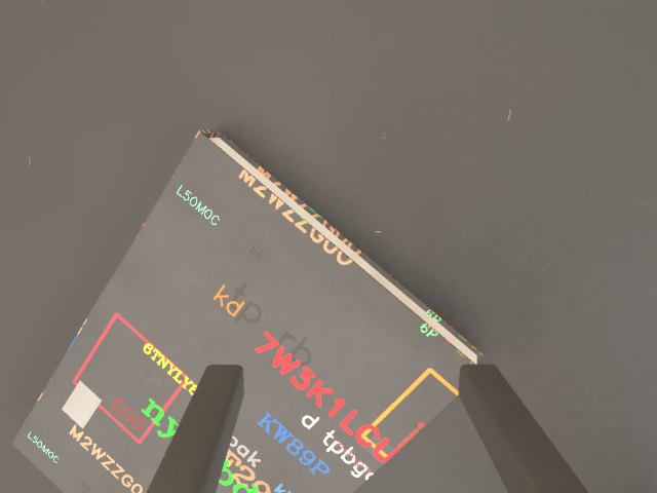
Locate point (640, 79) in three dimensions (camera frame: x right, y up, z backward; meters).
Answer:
(0.099, 0.053, -0.161)

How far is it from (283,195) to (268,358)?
0.221ft

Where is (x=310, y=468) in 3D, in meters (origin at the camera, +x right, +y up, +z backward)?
(-0.008, -0.094, -0.215)

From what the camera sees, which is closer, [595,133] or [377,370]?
[595,133]

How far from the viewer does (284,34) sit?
191 mm

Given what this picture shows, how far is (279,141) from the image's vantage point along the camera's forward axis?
202 mm

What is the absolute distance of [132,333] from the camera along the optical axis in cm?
22.6

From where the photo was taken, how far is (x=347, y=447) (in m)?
0.207

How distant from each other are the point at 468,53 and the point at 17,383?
281mm

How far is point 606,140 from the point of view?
0.168 metres

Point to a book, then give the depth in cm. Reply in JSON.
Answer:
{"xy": [256, 310], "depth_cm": 20.5}

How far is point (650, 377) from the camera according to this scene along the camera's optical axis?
0.594 feet

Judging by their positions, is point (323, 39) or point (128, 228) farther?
point (128, 228)

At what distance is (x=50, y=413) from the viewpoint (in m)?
0.254

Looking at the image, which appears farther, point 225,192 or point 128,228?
point 128,228

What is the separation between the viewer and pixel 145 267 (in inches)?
8.50

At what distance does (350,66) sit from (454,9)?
0.040 m

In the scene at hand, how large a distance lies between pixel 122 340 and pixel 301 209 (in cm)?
10.4
